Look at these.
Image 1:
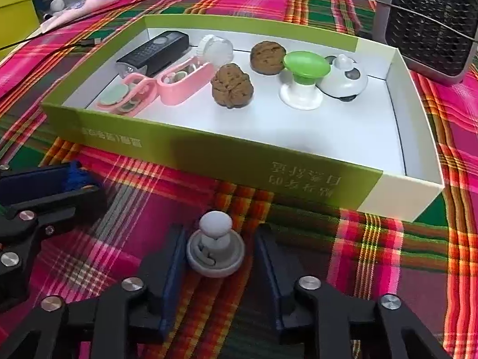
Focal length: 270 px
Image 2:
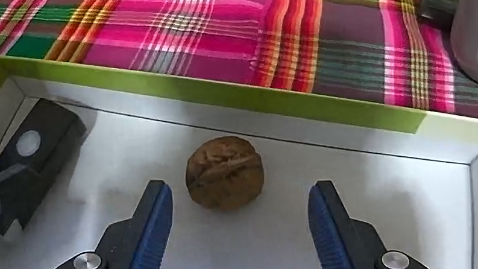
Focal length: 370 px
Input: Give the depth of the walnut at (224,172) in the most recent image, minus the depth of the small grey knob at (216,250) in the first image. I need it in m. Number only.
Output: 0.027
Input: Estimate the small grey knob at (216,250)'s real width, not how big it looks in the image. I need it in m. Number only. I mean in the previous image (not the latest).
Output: 0.025
